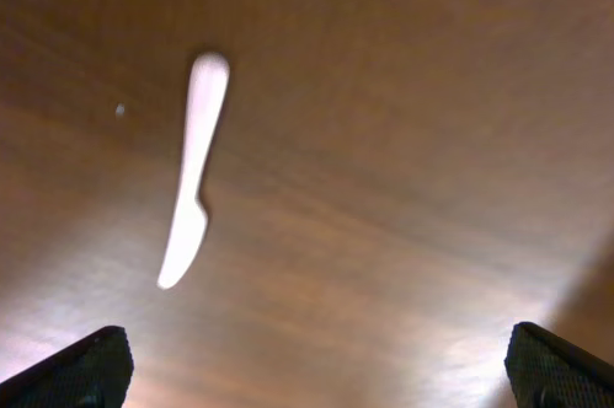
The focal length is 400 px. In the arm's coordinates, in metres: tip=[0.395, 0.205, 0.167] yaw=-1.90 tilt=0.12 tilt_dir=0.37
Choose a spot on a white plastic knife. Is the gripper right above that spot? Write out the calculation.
White plastic knife: at (211, 66)
Going straight down, the gripper lands at: (343, 161)
Gap right in the image ~ -0.081 m
Gap up in the image ~ 0.058 m
Image right, in the arm's axes = (cos(yaw), sin(yaw)) = (cos(-1.90), sin(-1.90)) = (-0.323, -0.946)
Image up, in the arm's axes = (-sin(yaw), cos(yaw)) = (0.946, -0.323)
Move = gap right * image right + gap up * image up = -0.081 * (-0.323, -0.946) + 0.058 * (0.946, -0.323) = (0.081, 0.058) m
Goal = tip + move = (0.395, 0.205) + (0.081, 0.058) = (0.476, 0.263) m
Distance to move = sqrt(0.081**2 + 0.058**2) = 0.100 m
Lined up (within 0.02 m)? 0.100 >= 0.02, so no
